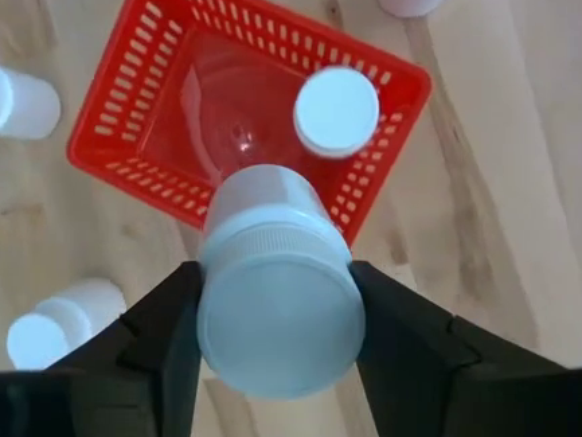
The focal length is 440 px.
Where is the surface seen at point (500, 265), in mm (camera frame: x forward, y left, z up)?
(268, -120, -27)

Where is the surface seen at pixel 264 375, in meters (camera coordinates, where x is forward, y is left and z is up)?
(0.093, 0.006, -0.033)

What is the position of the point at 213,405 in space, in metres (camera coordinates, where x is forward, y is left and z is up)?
(0.286, 0.052, -0.123)

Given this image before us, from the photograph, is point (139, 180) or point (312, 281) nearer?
point (312, 281)

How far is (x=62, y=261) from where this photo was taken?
0.28 meters

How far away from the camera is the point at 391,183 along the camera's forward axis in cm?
26.6

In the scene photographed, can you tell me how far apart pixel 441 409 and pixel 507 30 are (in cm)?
24.8

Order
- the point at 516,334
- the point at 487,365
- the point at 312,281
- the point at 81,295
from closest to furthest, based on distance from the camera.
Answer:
1. the point at 487,365
2. the point at 312,281
3. the point at 81,295
4. the point at 516,334

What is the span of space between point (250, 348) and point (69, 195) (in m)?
0.24

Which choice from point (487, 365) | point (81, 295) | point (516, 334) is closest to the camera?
point (487, 365)

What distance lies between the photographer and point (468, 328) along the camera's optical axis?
0.246 feet

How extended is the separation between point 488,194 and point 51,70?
282 mm

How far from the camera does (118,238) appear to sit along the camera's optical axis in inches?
10.94

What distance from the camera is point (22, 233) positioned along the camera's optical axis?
0.921ft

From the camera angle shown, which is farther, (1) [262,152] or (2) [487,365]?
(1) [262,152]

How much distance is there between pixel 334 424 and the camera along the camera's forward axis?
0.28 meters

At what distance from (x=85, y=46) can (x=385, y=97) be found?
0.19 m

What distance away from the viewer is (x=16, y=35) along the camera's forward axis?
0.876 feet

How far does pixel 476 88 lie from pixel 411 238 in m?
0.09

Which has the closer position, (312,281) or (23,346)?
(312,281)

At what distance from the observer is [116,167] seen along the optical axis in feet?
0.75

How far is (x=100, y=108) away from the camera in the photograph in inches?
8.61

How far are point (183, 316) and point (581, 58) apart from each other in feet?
0.89
